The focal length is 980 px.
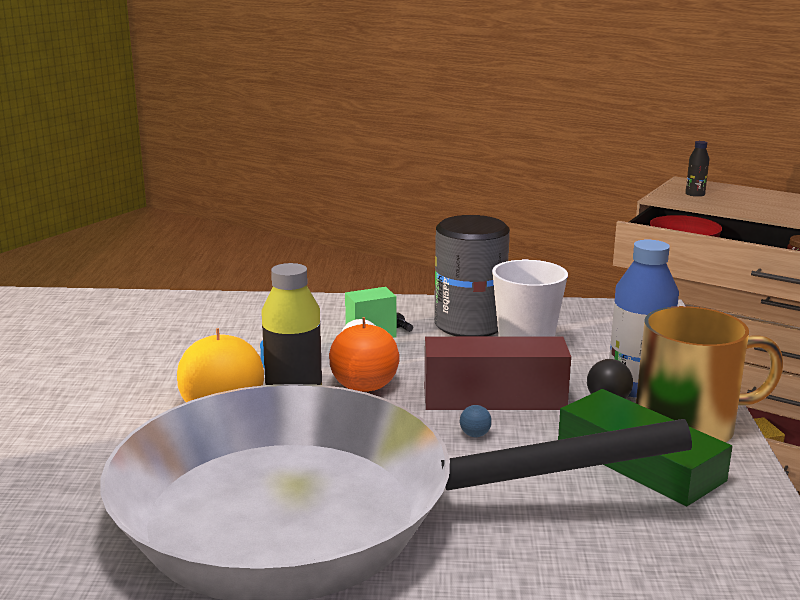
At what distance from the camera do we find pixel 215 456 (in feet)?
2.517

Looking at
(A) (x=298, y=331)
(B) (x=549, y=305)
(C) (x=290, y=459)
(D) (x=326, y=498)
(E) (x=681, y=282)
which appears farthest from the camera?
(E) (x=681, y=282)

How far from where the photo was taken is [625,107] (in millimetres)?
3166

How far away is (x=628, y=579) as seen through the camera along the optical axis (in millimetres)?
637

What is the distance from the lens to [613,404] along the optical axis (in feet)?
2.605

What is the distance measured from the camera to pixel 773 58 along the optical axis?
9.452 ft

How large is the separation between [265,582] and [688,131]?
2.771 metres

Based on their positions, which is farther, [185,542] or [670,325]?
[670,325]

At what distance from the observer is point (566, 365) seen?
836 millimetres

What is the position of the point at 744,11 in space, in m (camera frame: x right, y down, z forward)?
(1.013, -0.849, 2.883)

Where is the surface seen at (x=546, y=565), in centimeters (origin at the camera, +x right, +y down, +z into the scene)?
(9.7, 17.6, 65.0)

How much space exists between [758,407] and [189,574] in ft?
6.919

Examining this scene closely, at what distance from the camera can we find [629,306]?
84.9 cm

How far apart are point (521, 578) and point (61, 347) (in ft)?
1.794

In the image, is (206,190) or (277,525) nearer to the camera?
(277,525)

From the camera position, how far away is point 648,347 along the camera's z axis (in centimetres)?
79.3

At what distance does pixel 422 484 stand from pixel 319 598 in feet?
0.402
